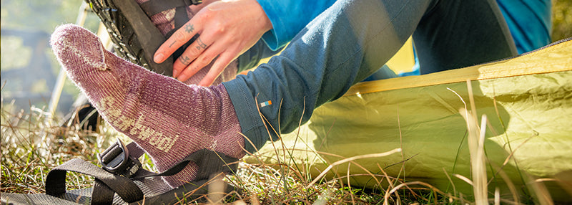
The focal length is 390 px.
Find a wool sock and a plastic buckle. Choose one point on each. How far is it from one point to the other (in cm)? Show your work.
Wool sock: pixel (149, 103), depth: about 43.9 cm
Plastic buckle: pixel (119, 160), depth: about 46.5 cm
Gap across the image: about 8.1 cm
Depth gap = 46.5 - 43.9 = 2.6 cm
Straight-line distance = sqrt(gap across the image^2 + depth gap^2) = sqrt(8.1^2 + 2.6^2) = 8.5 cm
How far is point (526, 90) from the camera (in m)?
0.449
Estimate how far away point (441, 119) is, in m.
0.501
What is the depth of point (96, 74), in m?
0.418
